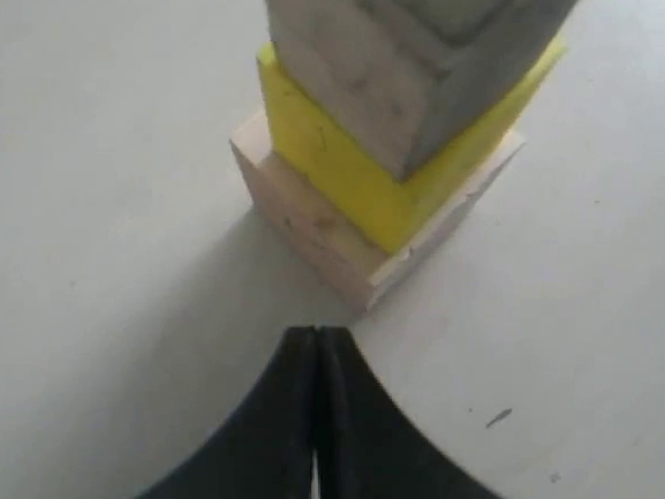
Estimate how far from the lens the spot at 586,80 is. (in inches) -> 12.0 inches.
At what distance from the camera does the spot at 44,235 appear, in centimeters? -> 28.5 centimeters.
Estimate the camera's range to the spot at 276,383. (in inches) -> 3.6 inches.
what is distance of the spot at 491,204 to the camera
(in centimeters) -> 28.9 centimeters.
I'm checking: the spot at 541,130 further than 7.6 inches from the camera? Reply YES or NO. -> YES.
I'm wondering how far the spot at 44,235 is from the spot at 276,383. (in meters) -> 0.238 meters.
